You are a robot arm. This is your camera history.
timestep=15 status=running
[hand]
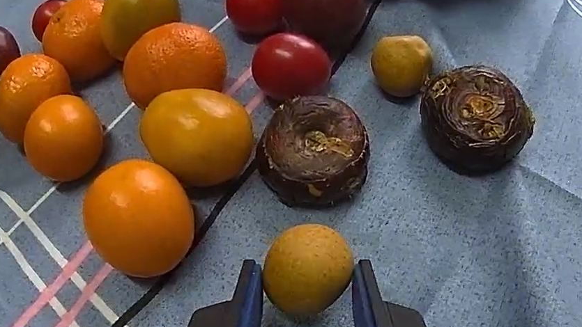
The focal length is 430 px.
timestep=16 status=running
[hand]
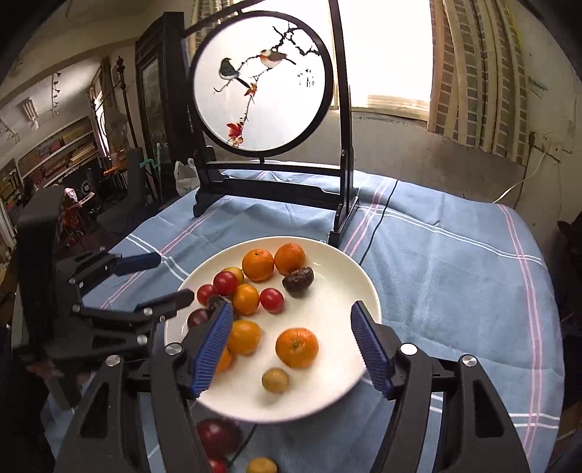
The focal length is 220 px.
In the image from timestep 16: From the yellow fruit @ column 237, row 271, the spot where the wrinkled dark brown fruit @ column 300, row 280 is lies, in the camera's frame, 8.2 centimeters right, 0.8 centimeters down and 1.1 centimeters back.
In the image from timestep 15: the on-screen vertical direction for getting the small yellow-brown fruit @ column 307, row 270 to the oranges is up
